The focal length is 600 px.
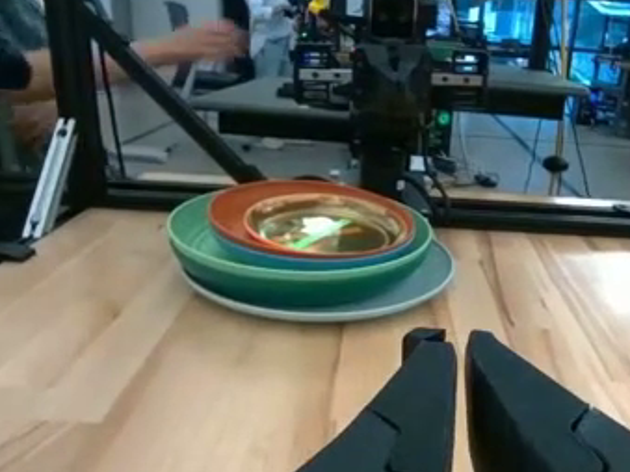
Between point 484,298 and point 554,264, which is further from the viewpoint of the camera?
point 554,264

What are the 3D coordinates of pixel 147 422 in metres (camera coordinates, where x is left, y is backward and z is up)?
(0.100, -0.384, -0.114)

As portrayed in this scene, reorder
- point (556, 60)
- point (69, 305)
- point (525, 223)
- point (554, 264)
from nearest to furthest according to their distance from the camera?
point (69, 305) < point (554, 264) < point (525, 223) < point (556, 60)

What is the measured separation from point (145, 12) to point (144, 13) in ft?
0.07

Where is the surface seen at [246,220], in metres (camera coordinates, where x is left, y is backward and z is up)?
(0.061, -0.575, 0.014)

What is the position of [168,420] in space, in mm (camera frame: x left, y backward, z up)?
(88, -385, -114)

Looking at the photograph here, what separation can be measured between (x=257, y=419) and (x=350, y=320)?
0.14m

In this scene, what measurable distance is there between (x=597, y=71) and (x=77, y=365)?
5019mm

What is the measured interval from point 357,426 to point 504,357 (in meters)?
0.03

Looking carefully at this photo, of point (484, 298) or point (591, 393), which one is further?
point (484, 298)

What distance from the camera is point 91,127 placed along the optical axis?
0.76m

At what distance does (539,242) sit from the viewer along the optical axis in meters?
0.68

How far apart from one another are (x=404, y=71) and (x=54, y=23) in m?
0.41

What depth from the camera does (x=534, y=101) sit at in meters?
1.09

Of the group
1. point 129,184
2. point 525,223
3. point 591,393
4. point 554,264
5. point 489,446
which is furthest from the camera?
point 129,184

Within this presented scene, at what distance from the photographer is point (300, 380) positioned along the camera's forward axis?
423 millimetres

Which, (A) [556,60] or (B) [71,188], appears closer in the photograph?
(B) [71,188]

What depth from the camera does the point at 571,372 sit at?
426 millimetres

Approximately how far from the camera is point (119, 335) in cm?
48.6

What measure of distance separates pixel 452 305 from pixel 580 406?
1.544 ft

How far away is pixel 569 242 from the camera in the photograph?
0.69 meters

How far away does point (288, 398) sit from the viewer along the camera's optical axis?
0.41m

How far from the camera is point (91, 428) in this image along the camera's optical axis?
1.246 feet
